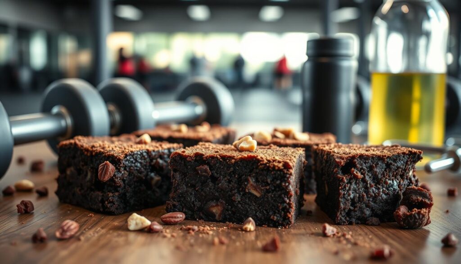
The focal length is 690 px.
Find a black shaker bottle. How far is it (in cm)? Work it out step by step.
Position in the image: (329, 87)
Edges: (329, 37), (338, 141)
Size in pixels = √((338 - 329)² + (141 - 37)²) = 104 px
Real size ≈ 14.8 cm
Distance = focal length × real size / size in pixels = 690 × 14.8 / 104 = 98.2 cm
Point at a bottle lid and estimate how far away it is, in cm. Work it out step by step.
Position in the image: (330, 47)
Edges: (307, 48), (353, 46)
Size in pixels = √((353 - 307)² + (48 - 46)²) = 46 px
Real size ≈ 6.5 cm
Distance = focal length × real size / size in pixels = 690 × 6.5 / 46 = 97.5 cm
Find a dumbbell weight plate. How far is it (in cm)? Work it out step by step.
Position in the image: (77, 108)
Edges: (51, 84), (108, 134)
Size in pixels = √((108 - 51)² + (134 - 84)²) = 76 px
Real size ≈ 10.4 cm
Distance = focal length × real size / size in pixels = 690 × 10.4 / 76 = 94.4 cm
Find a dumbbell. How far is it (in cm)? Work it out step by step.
Position in the image: (179, 110)
Edges: (107, 106), (232, 103)
Size in pixels = √((232 - 107)² + (106 - 103)²) = 125 px
Real size ≈ 20.3 cm
Distance = focal length × real size / size in pixels = 690 × 20.3 / 125 = 112.1 cm
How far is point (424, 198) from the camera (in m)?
0.75
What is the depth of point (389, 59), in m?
1.02
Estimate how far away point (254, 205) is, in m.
0.74
